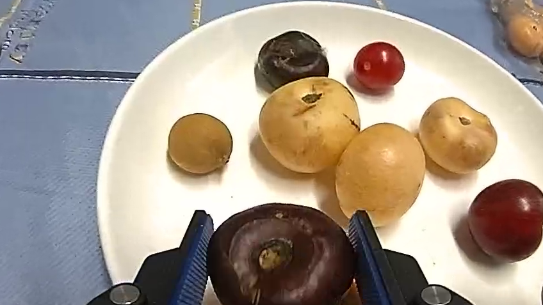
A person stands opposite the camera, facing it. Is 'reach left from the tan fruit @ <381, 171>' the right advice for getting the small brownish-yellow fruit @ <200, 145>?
No
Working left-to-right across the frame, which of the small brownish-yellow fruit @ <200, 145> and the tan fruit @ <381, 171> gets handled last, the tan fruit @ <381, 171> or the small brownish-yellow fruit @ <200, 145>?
The tan fruit
